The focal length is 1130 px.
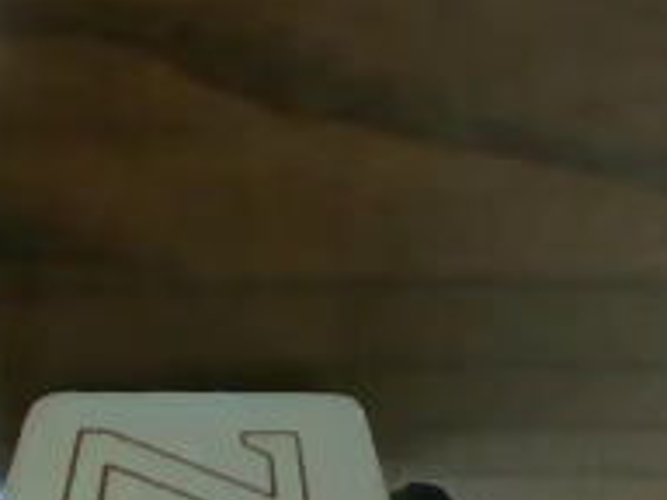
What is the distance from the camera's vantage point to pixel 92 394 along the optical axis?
100 mm

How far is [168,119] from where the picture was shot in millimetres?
97

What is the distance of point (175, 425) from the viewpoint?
3.81 inches

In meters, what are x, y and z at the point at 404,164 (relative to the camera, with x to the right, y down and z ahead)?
(0.006, -0.008, 0.102)

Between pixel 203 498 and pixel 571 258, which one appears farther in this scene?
pixel 571 258

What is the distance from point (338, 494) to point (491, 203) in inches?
1.23

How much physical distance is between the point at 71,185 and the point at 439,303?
36 mm

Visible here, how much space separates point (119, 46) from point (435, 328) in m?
0.039

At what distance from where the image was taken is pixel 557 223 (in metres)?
0.107

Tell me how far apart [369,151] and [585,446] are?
37mm

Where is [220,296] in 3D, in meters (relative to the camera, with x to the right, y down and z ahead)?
(-0.011, 0.004, 0.103)

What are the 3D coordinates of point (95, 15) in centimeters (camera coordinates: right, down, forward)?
(-2.0, -2.0, 9.4)

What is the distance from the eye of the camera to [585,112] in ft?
0.341

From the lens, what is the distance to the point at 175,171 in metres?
0.099

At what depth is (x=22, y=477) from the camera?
0.088 meters

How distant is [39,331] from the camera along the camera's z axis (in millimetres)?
101

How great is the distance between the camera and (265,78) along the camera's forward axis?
0.098m
